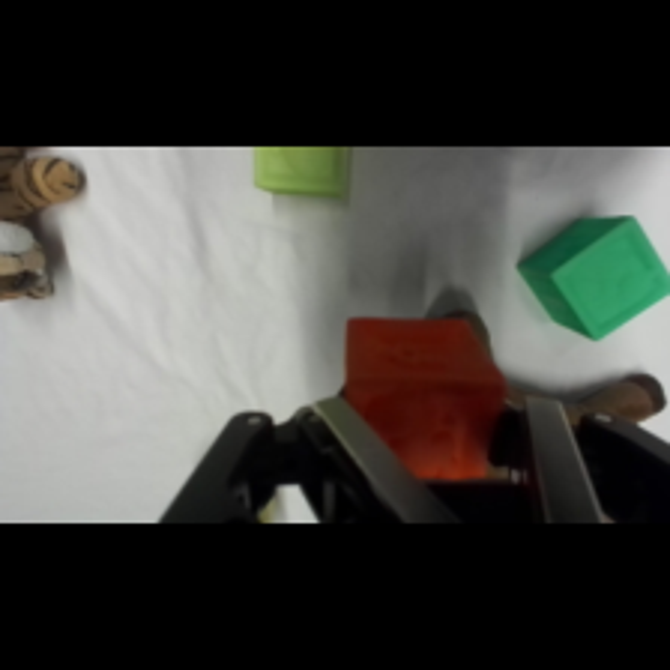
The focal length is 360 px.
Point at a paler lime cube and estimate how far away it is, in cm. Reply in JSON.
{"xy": [303, 168], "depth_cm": 21.1}
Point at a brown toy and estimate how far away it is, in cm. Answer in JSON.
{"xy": [49, 180], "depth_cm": 24.4}
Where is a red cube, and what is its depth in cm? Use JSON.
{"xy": [423, 393], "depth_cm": 12.1}
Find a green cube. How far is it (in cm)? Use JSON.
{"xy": [596, 276], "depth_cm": 21.9}
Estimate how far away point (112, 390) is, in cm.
31.1
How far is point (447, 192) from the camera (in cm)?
25.7
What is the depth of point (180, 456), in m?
0.326
